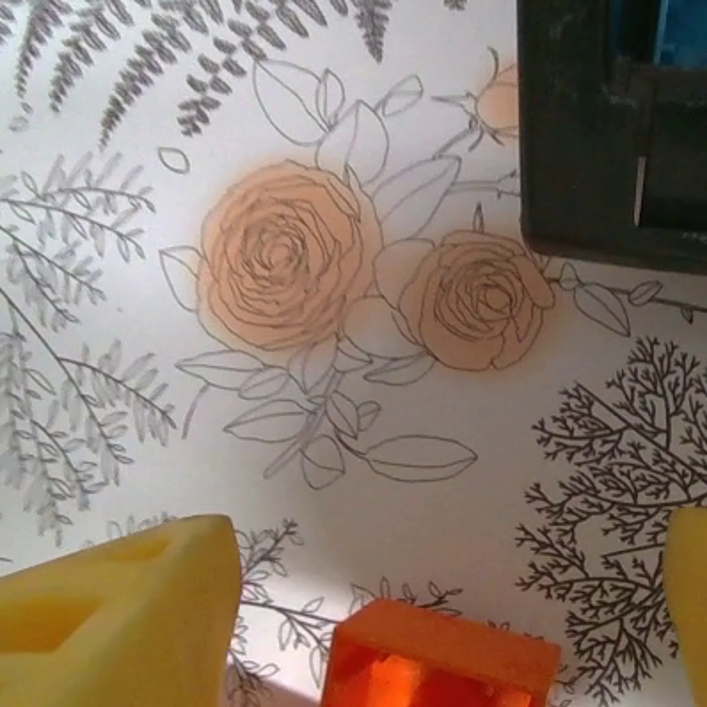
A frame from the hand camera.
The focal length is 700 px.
Before approaching the orange lego located at <400, 654>, how far must I move horizontally and vertically to be lined up?

0.3 inches to the left, 0.8 inches down.

depth of the orange lego located at <400, 654>

3.9 inches.

